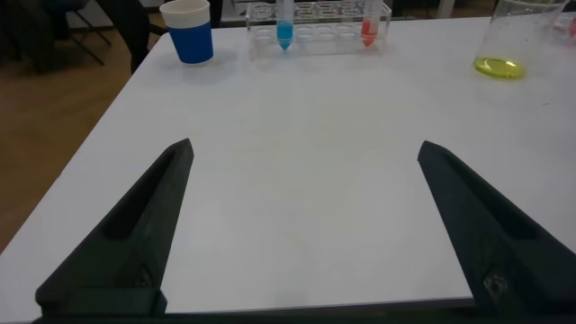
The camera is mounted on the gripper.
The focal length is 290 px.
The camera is 0.225 metres above the work surface.
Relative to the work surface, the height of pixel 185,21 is 0.078 metres.
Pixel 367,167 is 0.000 metres above the work surface.
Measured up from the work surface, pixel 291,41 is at 0.026 metres.
